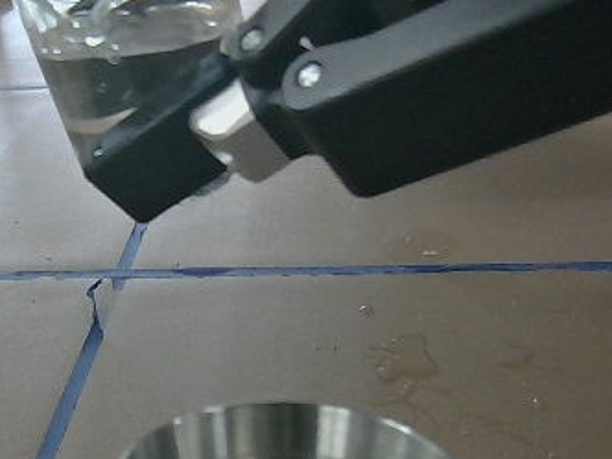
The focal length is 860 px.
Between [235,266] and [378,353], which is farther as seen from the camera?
[235,266]

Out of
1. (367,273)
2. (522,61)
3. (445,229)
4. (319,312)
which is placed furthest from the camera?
(445,229)

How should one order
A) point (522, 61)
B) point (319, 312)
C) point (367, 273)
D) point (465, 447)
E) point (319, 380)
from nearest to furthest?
1. point (522, 61)
2. point (465, 447)
3. point (319, 380)
4. point (319, 312)
5. point (367, 273)

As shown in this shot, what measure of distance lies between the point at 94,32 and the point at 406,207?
1.597 feet

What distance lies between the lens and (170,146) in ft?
0.571

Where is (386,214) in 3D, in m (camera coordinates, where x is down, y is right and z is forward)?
(-0.010, 0.057, 0.636)

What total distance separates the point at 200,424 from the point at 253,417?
0.58 inches

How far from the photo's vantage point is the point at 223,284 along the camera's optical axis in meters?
0.559

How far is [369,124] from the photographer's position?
14.4 cm

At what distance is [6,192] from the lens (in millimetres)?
703

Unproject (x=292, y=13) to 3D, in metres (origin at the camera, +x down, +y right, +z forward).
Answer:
(-0.037, -0.003, 0.154)

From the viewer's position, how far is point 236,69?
16.2 centimetres

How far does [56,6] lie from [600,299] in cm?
42.8

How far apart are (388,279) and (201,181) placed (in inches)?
15.29

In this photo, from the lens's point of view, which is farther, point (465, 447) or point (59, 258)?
point (59, 258)

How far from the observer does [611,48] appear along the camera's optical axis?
13.6 cm

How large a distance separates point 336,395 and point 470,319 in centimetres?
10.4

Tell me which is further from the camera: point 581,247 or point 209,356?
point 581,247

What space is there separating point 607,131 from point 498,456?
415 mm

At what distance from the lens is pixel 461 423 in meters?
0.432

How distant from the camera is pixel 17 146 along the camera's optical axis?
78.9 centimetres

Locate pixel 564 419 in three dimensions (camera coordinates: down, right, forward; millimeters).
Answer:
(94, 128, 433)

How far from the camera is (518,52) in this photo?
0.135 meters
